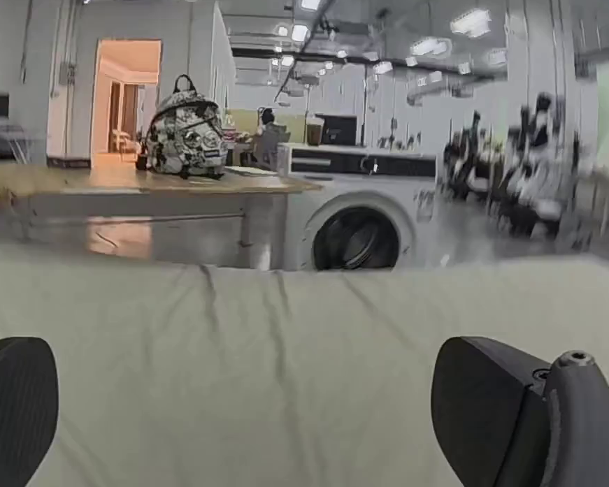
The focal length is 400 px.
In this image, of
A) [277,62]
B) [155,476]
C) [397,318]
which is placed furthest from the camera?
[277,62]

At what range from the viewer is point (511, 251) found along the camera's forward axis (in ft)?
12.17

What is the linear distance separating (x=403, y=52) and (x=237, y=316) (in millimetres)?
8458

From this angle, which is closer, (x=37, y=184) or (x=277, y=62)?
(x=37, y=184)

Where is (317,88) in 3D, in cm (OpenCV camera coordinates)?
(32.8, -315.4, 776.1)

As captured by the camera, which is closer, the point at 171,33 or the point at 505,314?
the point at 505,314

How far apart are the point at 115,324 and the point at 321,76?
8.01 meters

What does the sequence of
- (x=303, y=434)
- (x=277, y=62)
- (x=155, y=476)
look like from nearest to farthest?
(x=155, y=476) < (x=303, y=434) < (x=277, y=62)

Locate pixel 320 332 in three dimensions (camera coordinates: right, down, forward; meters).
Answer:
(0.028, 0.147, 0.653)

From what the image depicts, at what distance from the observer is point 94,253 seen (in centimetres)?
85.9

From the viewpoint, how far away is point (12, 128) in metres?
4.58

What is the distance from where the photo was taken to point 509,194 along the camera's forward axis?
14.406 feet

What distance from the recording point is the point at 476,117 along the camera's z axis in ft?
21.28

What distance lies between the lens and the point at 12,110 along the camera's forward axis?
4632 mm

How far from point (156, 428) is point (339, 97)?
8.11 meters

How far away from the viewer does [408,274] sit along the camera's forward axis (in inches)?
38.03

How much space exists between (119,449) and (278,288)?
0.53 m

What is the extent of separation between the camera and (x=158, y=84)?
5730 mm

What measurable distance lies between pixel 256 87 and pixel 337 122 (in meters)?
1.83

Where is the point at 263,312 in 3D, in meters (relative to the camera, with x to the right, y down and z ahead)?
(-0.071, 0.124, 0.709)

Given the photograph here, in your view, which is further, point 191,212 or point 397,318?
point 191,212

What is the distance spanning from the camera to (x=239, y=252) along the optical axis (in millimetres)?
1485

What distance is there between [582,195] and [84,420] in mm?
6607
